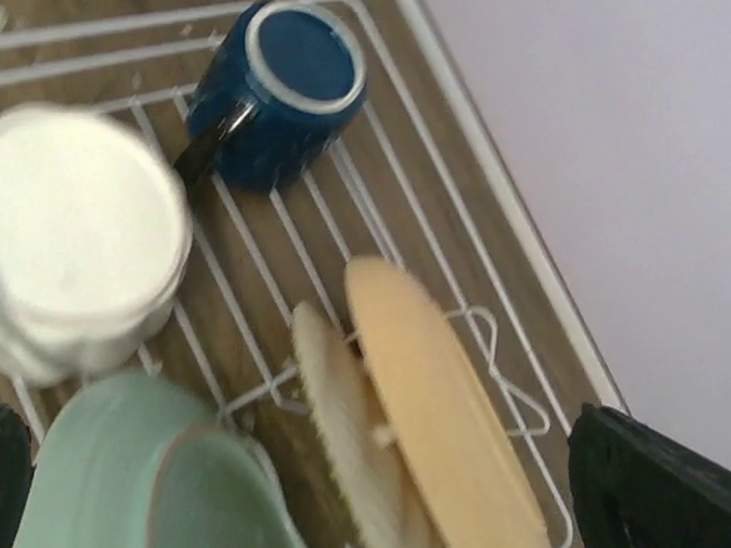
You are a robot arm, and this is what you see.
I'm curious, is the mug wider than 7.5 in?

no

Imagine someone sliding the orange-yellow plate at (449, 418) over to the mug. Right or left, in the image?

left

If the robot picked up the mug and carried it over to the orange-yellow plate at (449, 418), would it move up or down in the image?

down

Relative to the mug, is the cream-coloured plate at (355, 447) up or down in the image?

down

